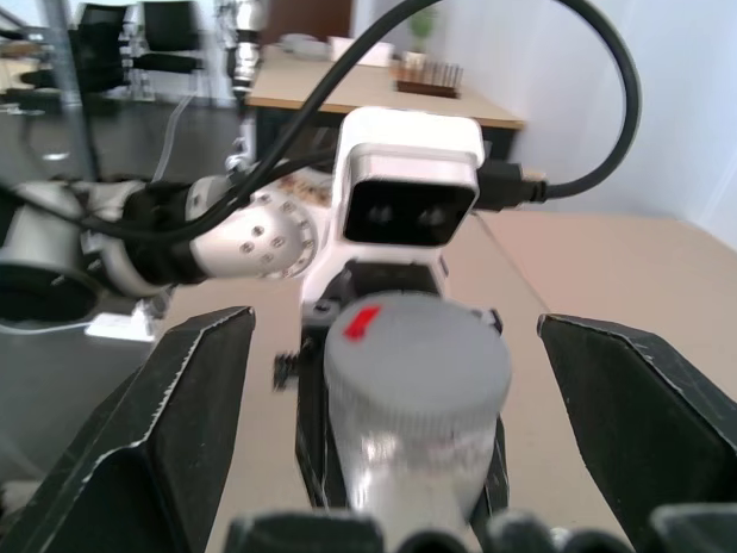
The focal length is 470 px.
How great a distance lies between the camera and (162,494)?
0.197ft

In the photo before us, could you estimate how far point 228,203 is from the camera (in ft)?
0.62

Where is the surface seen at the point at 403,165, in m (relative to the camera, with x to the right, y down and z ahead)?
(0.011, -0.034, 0.143)

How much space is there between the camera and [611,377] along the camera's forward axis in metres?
0.08

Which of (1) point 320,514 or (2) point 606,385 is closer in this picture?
(1) point 320,514

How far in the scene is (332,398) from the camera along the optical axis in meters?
0.11

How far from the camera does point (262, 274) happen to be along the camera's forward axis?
0.27 meters

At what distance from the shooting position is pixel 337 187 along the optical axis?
165 mm

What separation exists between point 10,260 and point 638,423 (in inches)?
10.95

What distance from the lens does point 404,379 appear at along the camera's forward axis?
0.10m

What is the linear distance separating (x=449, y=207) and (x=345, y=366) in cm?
7.2

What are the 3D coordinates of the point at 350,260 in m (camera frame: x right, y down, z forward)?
(-0.007, -0.006, 0.179)

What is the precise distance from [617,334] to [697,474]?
23 mm

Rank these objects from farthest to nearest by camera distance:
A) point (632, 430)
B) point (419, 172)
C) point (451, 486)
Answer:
point (419, 172) > point (451, 486) > point (632, 430)

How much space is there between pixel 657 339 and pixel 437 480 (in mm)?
53

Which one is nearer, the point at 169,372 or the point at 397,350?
the point at 169,372

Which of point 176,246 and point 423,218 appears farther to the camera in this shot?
point 176,246

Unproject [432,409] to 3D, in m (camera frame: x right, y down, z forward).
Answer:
(0.013, 0.027, 0.095)

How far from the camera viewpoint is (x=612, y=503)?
78 millimetres

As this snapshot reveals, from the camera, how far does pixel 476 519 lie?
109 millimetres

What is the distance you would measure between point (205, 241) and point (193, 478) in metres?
0.20

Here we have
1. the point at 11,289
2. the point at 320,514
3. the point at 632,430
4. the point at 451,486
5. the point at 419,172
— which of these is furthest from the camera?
the point at 11,289

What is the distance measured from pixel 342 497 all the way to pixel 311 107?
11.8cm
